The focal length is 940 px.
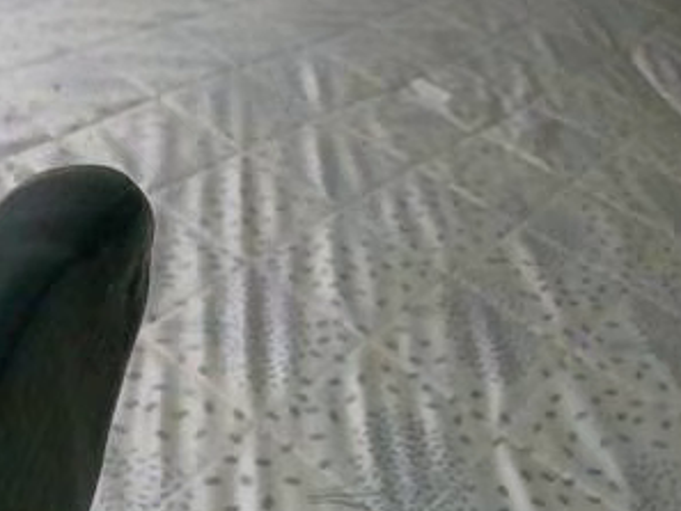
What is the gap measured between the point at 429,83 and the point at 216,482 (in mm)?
479

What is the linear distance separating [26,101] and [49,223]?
2.234 ft

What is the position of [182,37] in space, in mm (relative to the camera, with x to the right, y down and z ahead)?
(-141, -196, 836)

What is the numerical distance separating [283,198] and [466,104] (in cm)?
24.2

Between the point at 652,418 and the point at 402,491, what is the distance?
179mm

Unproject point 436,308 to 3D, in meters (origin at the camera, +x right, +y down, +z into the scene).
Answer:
(0.065, 0.035, 0.622)

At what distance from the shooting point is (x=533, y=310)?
63.9cm

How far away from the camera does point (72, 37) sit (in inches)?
31.59

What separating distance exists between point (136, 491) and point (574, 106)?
57.2 cm

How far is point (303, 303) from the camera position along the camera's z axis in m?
0.604

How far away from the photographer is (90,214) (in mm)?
88

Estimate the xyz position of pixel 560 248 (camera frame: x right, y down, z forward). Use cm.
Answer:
(16.7, -0.5, 70.1)

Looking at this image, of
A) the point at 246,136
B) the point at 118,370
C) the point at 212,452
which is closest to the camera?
the point at 118,370

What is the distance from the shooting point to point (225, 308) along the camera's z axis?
58.8 centimetres

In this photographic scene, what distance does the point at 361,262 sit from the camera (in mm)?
643

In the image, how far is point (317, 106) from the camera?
789 millimetres

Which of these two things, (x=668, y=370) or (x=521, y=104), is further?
(x=521, y=104)

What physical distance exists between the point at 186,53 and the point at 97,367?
0.759 meters

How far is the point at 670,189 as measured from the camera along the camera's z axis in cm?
79.6

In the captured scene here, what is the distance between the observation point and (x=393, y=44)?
900mm

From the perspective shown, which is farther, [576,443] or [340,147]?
[340,147]

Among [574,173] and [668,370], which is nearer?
[668,370]

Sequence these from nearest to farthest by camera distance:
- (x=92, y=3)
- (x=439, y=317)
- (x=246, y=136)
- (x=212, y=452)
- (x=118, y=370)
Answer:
(x=118, y=370) → (x=212, y=452) → (x=439, y=317) → (x=246, y=136) → (x=92, y=3)
